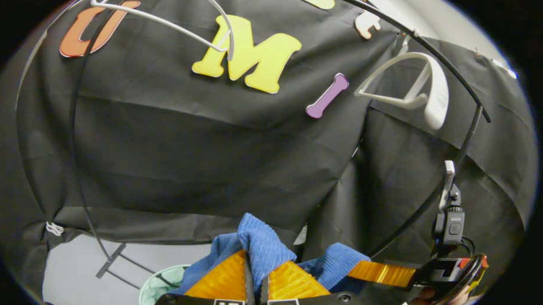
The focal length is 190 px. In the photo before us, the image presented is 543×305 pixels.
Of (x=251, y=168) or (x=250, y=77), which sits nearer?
(x=250, y=77)

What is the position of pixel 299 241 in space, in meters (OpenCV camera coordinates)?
(0.215, 0.727, 1.205)

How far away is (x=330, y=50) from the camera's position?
2.172ft

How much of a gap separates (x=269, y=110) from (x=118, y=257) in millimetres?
1138

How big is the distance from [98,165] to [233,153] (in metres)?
0.568

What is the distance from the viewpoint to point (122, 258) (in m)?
0.604

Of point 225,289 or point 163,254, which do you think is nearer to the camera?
point 225,289

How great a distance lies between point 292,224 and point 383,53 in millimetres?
1318

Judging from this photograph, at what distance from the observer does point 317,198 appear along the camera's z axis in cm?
104.0

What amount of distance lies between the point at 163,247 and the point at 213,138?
31.01 inches

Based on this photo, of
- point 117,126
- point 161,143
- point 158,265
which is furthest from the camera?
point 158,265

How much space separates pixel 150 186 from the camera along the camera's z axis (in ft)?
2.180

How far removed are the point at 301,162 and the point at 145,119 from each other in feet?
2.351

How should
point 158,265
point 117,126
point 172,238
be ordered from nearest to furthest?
point 117,126
point 158,265
point 172,238

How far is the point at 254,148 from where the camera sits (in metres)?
0.768

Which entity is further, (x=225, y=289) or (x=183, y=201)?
(x=183, y=201)

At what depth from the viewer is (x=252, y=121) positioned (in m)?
0.684

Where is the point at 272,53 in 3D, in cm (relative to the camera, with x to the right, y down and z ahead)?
(0.9, -39.7, 57.8)

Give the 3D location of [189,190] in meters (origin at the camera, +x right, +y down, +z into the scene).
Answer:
(-0.368, 0.188, 0.768)

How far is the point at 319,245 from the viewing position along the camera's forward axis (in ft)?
3.170

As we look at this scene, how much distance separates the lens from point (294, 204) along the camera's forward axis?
3.411ft

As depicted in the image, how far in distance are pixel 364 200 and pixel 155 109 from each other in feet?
3.214

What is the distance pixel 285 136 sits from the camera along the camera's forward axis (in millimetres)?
800
